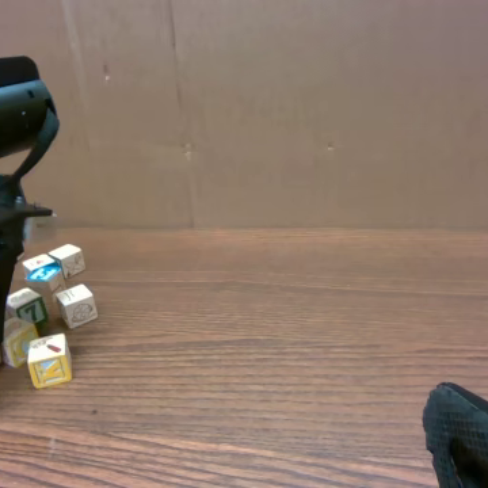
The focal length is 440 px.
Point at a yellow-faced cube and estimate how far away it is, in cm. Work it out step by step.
Location: (49, 359)
Edge pixels: (43, 337), (55, 384)
Apparent span = √((55 - 43)² + (384 - 337)²) = 49 px
Physical span ≈ 4.1 cm
Depth = focal length · physical span / apparent span = 440 · 4.1 / 49 = 36.8 cm
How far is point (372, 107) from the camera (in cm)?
54.1
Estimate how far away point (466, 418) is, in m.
0.081
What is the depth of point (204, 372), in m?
0.373
